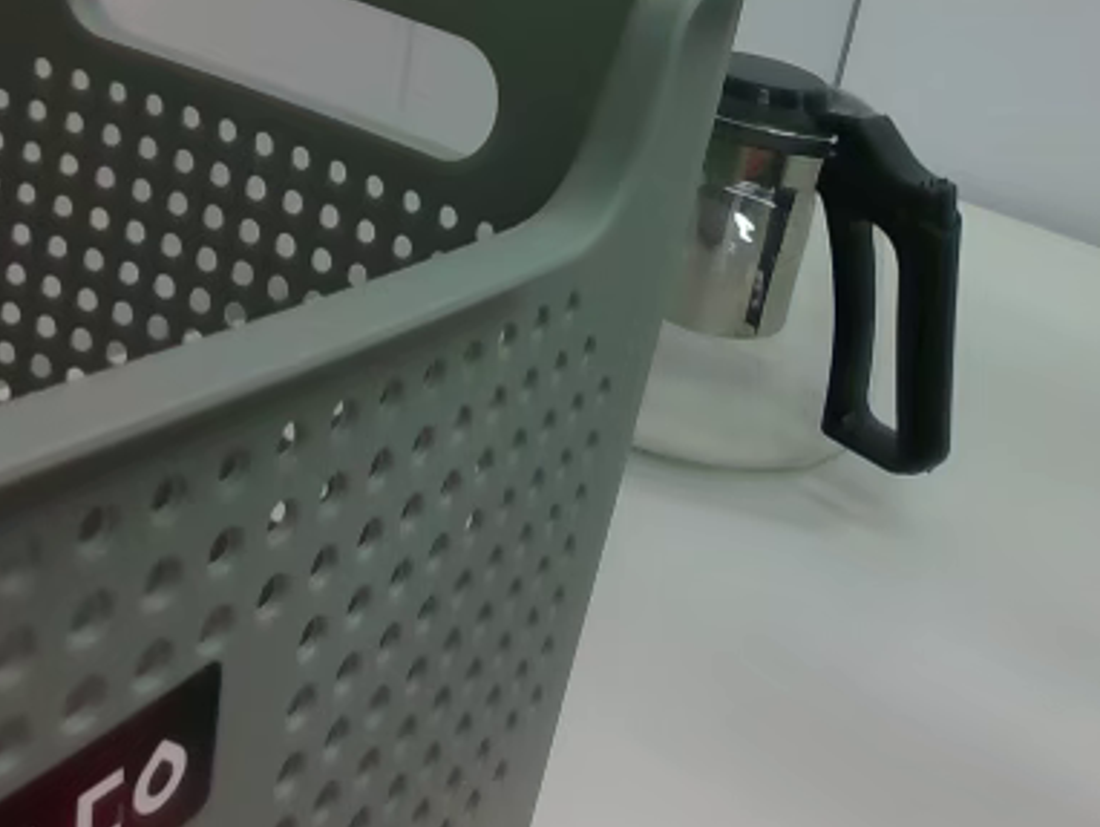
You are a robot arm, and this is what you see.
**Question:** The black handle near (873, 185) — depth in centimeters? A rough figure will do. Say it as you would aloud.
**Answer:** fifty-three centimetres

**Question:** What's the biggest dimension of the black handle near (873, 185) in centimeters? A rough figure will do. Say it as you would aloud.
**Answer:** eleven centimetres

